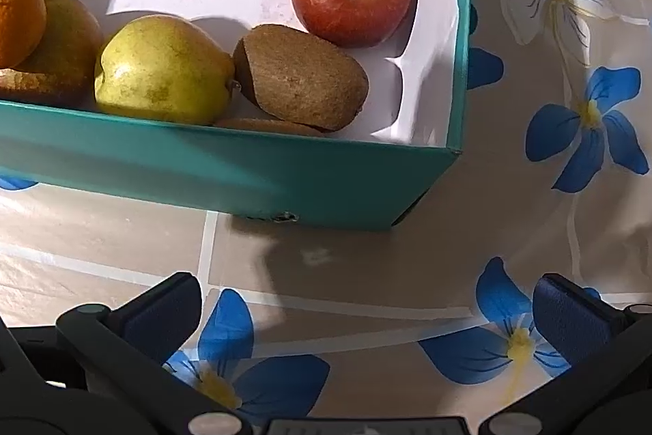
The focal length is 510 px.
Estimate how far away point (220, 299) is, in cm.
22.9
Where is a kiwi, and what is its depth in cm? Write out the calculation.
Position in the image: (291, 73)
Endpoints: (234, 52), (363, 103)
Apparent size = √((363 − 234)² + (103 − 52)²) = 139 px
Real size ≈ 6.8 cm
Distance = focal length × real size ÷ apparent size = 510 × 6.8 ÷ 139 = 24.9 cm
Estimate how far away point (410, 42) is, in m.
0.267
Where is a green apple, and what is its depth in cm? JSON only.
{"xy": [162, 70], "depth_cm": 20.4}
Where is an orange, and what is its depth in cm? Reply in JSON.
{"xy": [3, 18], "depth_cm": 16.4}
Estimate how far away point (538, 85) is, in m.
0.301
